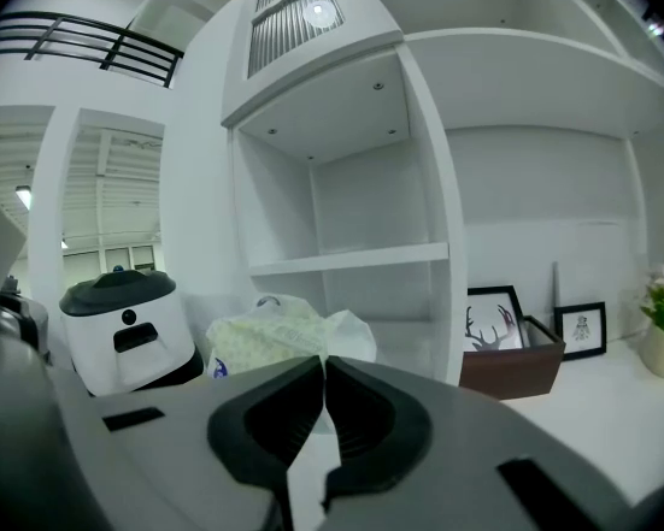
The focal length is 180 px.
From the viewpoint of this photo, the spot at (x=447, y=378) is 6.3 inches away.
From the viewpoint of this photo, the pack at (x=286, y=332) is 4.6 inches away.
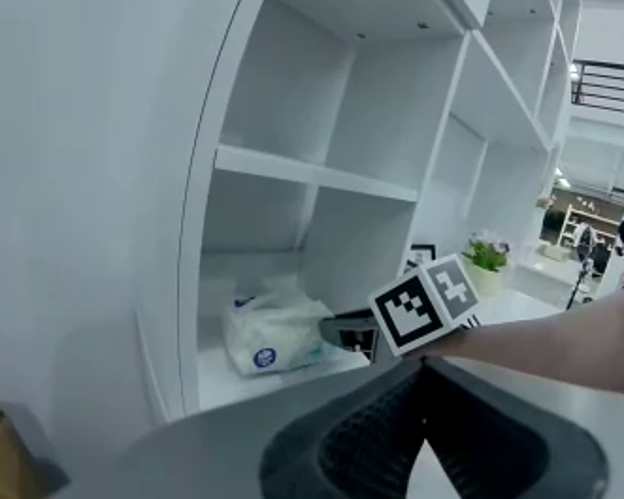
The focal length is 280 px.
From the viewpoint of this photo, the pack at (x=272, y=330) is 13.3 inches away.
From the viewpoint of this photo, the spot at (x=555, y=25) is 16.3 inches away.
